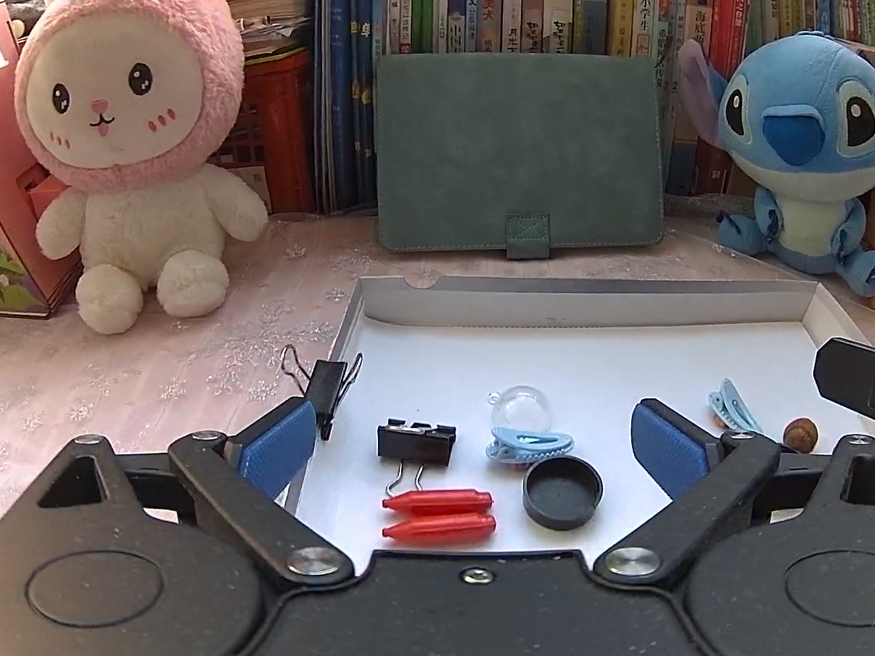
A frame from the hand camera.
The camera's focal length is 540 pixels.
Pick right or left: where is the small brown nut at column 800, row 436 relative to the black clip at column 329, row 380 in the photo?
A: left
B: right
B: right
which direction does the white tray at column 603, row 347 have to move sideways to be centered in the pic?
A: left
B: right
A: left
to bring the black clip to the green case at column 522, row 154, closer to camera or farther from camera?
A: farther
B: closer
A: farther
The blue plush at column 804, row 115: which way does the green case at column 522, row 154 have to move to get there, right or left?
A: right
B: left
A: right
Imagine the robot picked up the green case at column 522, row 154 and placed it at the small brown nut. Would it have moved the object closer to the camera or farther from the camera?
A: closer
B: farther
A: closer
